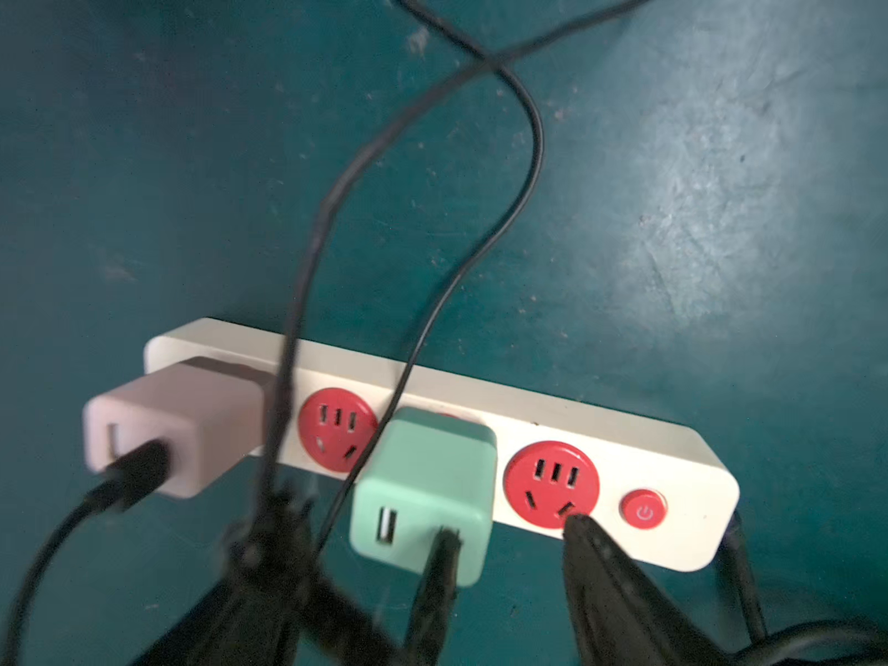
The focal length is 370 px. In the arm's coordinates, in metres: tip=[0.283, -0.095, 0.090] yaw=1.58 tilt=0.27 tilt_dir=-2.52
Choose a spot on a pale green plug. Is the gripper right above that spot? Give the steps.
Pale green plug: at (427, 479)
Where the gripper would land: (439, 535)
Error right in the picture ≈ -0.006 m
Error up in the picture ≈ 0.004 m
Picture right, in the arm's axes = (cos(yaw), sin(yaw)) = (cos(1.58), sin(1.58)) = (-0.009, 1.000)
Picture up, in the arm's axes = (-sin(yaw), cos(yaw)) = (-1.000, -0.009)
Move = error right * picture right + error up * picture up = -0.006 * (-0.009, 1.000) + 0.004 * (-1.000, -0.009) = (-0.004, -0.006) m
Target = tip + move = (0.283, -0.095) + (-0.004, -0.006) = (0.279, -0.101) m
Distance to move = sqrt((-0.004)^2 + (-0.006)^2) = 0.007 m
Lined up (within 0.02 m)? 0.007 < 0.02, so yes
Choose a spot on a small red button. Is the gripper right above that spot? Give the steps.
Small red button: at (641, 505)
Where the gripper would land: (439, 535)
Error right in the picture ≈ 0.069 m
Error up in the picture ≈ -0.025 m (as if seen from straight overhead; perspective puts the point's pixel above the landing spot)
Picture right, in the arm's axes = (cos(yaw), sin(yaw)) = (cos(1.58), sin(1.58)) = (-0.009, 1.000)
Picture up, in the arm's axes = (-sin(yaw), cos(yaw)) = (-1.000, -0.009)
Move = error right * picture right + error up * picture up = 0.069 * (-0.009, 1.000) + (-0.025) * (-1.000, -0.009) = (0.024, 0.069) m
Target = tip + move = (0.283, -0.095) + (0.024, 0.069) = (0.307, -0.026) m
Distance to move = sqrt(0.024^2 + 0.069^2) = 0.073 m
Lined up (within 0.02 m)? 0.073 >= 0.02, so no
